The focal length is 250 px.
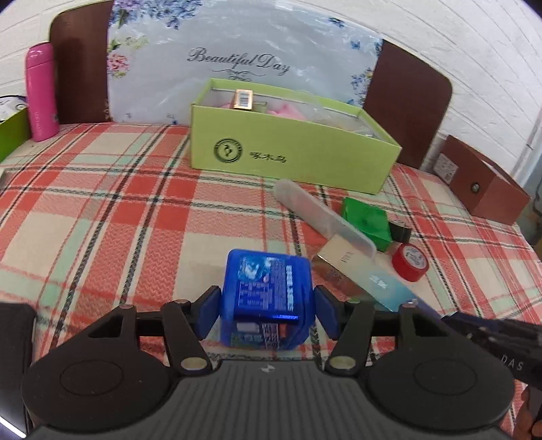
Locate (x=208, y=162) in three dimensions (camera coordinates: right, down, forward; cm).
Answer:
(-7.6, -8.5, 30.8)

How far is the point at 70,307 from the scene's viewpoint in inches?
5.98

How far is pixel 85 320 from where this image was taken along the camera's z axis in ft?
0.49

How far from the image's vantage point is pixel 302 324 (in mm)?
131

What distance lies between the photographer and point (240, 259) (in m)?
0.15

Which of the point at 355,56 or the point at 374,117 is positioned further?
the point at 374,117

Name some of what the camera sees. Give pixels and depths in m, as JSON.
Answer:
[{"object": "blue box", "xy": [268, 291], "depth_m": 0.139}]

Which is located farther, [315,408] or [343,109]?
[343,109]

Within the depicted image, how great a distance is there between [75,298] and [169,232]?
0.373 feet

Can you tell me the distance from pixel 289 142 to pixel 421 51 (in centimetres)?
39.6

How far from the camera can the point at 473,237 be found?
1.190 feet

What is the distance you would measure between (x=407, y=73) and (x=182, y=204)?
47.6 centimetres

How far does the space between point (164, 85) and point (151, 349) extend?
41.8 centimetres

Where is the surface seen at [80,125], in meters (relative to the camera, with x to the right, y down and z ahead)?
(-0.377, -0.209, 0.370)

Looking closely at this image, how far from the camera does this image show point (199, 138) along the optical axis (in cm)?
28.2

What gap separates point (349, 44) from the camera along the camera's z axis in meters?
0.34

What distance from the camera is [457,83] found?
1.273 feet

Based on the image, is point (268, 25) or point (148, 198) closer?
point (148, 198)
